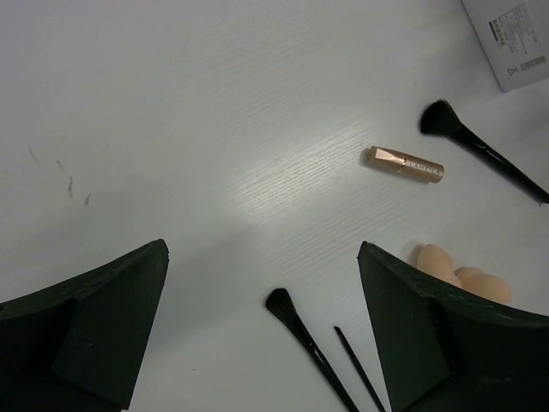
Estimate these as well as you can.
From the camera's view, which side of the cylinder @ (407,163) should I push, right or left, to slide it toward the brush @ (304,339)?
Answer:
right
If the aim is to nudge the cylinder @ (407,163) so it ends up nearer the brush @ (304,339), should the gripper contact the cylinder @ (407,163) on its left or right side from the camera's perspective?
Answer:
right
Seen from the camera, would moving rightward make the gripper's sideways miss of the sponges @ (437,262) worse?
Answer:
no
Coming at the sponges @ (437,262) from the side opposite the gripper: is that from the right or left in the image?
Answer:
right
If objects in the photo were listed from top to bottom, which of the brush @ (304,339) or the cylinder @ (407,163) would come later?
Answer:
the brush
